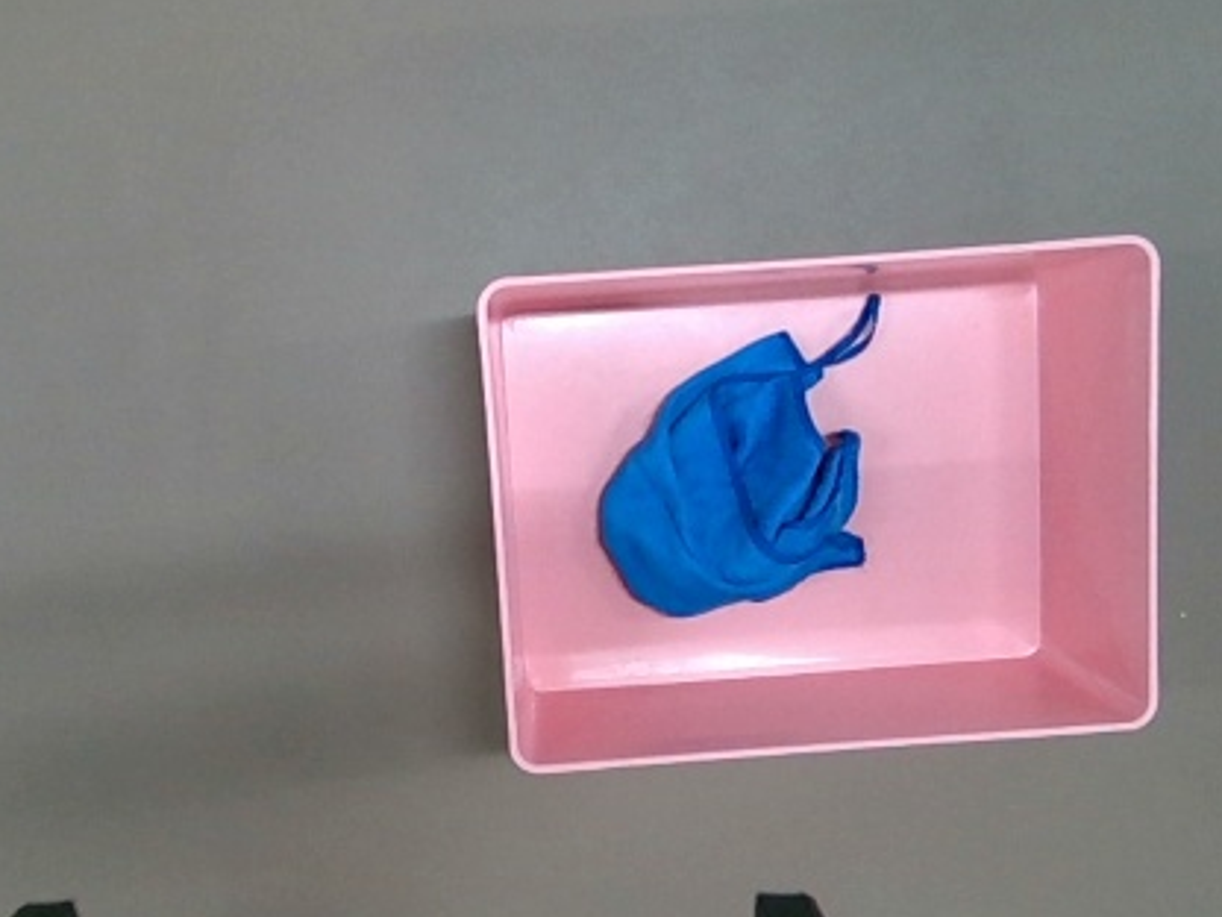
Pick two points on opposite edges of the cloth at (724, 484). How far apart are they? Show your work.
Physical size ≈ 15.0 cm
Edge pixels: (599, 533), (856, 433)
Size in the image = √((856 - 599)² + (533 - 433)²) = 276 px
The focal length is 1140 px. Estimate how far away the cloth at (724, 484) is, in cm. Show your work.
Depth = focal length · physical size / size in the image = 1140 · 15.0 / 276 = 62.0 cm
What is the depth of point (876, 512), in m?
0.638
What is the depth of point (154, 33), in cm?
60.6
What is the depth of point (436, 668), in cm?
65.4
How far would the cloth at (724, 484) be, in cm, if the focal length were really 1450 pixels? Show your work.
Depth = focal length · physical size / size in the image = 1450 · 15.0 / 276 = 78.8 cm
